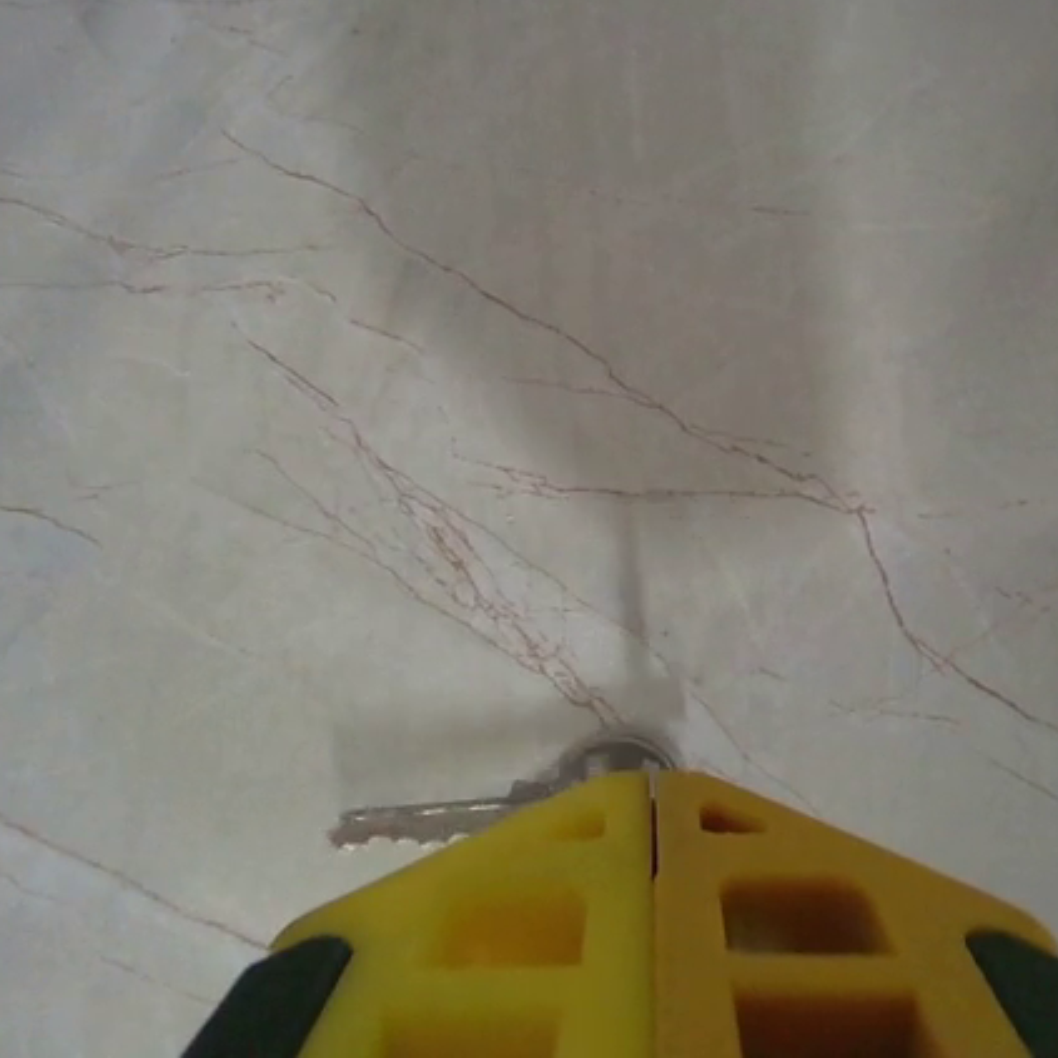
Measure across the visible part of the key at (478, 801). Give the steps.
Real span ≈ 4.1 cm
Edges: (334, 845), (660, 747)
Apparent span = sqrt((660 - 334)^2 + (845 - 747)^2) = 340 px
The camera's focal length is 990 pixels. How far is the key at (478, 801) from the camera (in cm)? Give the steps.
Distance from the camera = focal length * real span / apparent span = 990 * 4.1 / 340 = 11.9 cm
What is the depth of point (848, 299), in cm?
11.5
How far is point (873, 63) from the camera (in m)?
0.121
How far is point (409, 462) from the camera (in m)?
0.124
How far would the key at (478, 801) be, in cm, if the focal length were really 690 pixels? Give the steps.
Distance from the camera = focal length * real span / apparent span = 690 * 4.1 / 340 = 8.3 cm
